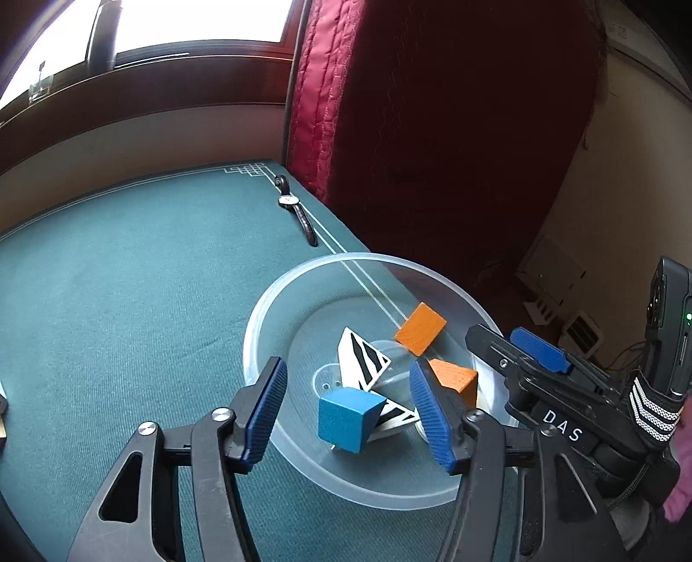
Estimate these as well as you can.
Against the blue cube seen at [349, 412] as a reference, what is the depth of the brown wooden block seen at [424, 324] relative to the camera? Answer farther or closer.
Farther.
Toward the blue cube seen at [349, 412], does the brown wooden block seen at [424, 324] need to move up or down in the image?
Down.
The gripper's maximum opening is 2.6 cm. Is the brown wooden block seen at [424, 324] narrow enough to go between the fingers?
No.
